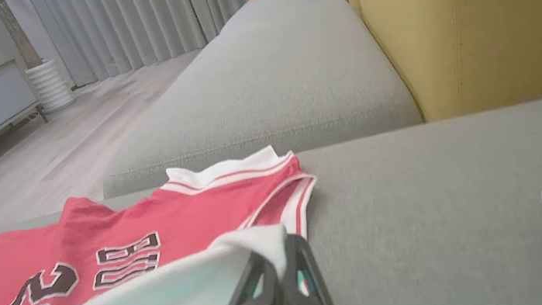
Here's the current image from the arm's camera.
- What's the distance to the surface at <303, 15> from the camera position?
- 48.7 inches
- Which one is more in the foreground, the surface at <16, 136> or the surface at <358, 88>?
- The surface at <358, 88>
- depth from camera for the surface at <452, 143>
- 13.3 inches
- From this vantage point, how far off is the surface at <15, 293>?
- 12.6 inches
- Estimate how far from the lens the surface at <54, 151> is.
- 88.7 inches
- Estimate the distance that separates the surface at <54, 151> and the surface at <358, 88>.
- 84.5 inches
